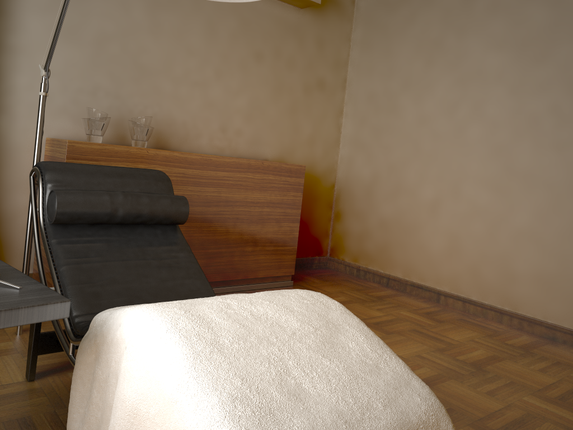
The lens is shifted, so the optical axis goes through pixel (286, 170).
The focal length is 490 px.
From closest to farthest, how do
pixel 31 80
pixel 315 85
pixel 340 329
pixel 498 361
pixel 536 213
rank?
pixel 340 329, pixel 498 361, pixel 31 80, pixel 536 213, pixel 315 85

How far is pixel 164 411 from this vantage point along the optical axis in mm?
1009

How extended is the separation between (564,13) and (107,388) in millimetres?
3239

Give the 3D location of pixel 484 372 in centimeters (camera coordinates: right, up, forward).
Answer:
(95, -97, 237)

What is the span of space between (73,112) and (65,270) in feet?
4.98

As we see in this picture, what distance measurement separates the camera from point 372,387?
44.9 inches

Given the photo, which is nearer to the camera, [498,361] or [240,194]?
[498,361]

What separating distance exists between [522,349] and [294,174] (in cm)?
179

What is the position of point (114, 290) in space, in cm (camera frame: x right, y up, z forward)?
(-61, -43, 176)

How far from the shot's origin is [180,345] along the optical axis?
1060 mm

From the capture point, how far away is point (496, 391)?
7.08ft

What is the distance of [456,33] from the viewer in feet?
12.0

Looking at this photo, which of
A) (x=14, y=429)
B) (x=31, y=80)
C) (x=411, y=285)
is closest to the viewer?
(x=14, y=429)

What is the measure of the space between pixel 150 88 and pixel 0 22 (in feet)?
3.01

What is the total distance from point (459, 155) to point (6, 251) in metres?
2.99

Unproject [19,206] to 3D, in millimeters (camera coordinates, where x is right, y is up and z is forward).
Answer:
(-1531, -206, 2839)

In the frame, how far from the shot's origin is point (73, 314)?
5.28 feet

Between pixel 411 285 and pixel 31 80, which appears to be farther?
pixel 411 285

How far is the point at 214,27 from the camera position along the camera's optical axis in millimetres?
3553

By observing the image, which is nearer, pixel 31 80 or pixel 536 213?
pixel 31 80

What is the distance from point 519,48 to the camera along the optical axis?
129 inches

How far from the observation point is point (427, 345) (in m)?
2.67

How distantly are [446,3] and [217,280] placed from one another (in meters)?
2.63
